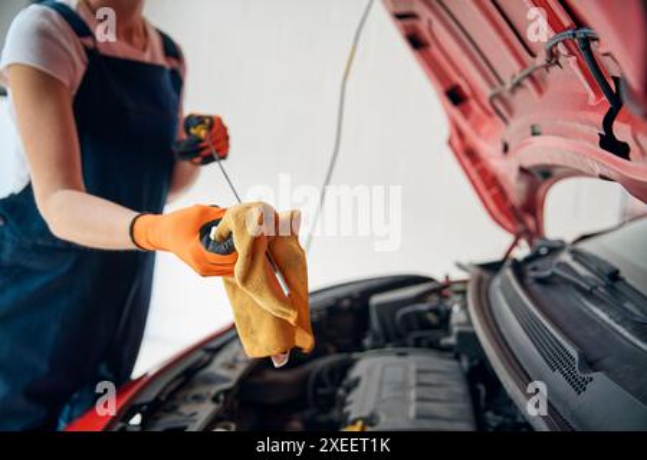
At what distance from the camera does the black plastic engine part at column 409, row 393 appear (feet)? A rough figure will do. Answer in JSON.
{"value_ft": 4}

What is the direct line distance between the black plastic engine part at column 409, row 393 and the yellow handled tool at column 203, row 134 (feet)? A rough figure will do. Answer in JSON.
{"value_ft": 2}

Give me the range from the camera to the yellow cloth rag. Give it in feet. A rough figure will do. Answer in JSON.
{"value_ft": 3}

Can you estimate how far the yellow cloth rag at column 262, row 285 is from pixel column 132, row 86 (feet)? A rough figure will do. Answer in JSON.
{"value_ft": 2}

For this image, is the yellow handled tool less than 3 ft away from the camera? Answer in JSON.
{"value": false}

